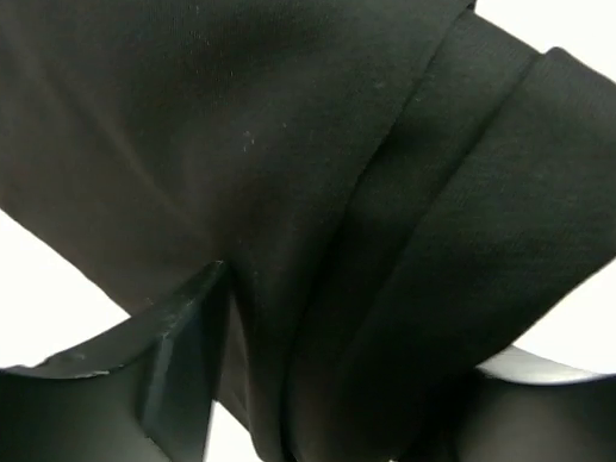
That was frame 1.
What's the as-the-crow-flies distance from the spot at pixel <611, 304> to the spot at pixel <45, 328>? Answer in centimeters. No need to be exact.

51 cm

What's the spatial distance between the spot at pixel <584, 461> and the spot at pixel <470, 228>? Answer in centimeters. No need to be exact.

4 cm

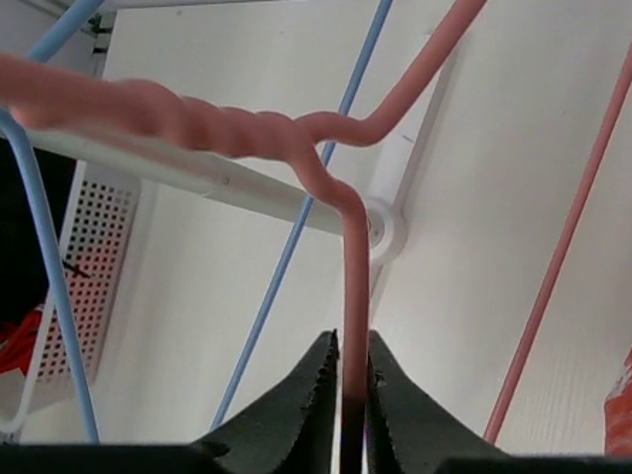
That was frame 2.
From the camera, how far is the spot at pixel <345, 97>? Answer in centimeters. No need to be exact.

53 cm

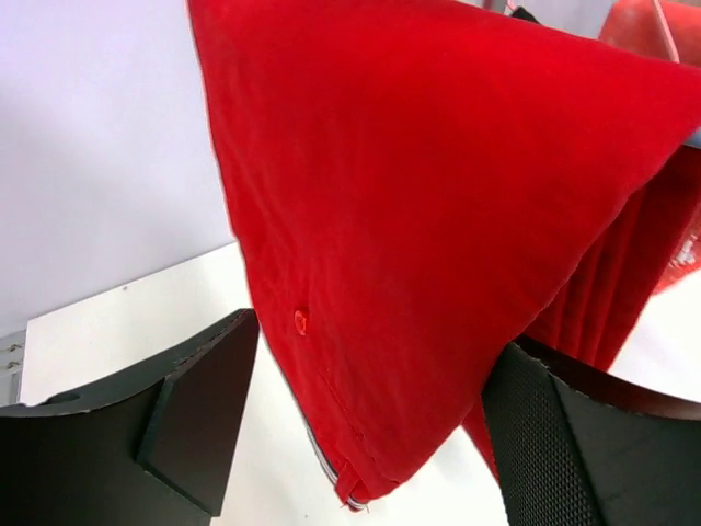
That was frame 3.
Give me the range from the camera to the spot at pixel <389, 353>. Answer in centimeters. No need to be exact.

13 cm

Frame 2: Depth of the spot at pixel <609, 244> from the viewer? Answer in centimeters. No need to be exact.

41 cm

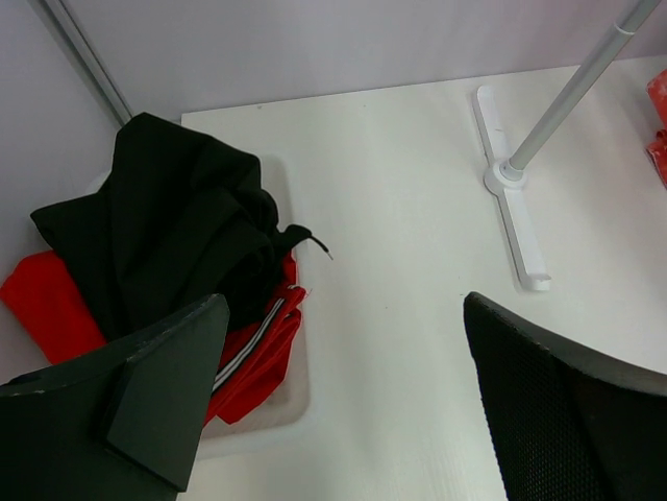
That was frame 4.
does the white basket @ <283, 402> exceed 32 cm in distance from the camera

yes

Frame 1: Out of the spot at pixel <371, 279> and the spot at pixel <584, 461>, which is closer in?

the spot at pixel <584, 461>

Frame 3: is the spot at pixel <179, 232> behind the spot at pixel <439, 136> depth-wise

yes

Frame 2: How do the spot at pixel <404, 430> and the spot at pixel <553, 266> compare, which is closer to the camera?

the spot at pixel <404, 430>

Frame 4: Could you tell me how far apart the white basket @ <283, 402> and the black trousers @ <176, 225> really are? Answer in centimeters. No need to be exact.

24 cm

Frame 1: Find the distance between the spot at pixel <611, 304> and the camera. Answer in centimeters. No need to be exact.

41 cm

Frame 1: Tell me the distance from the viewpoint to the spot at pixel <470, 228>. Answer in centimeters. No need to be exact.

8 cm

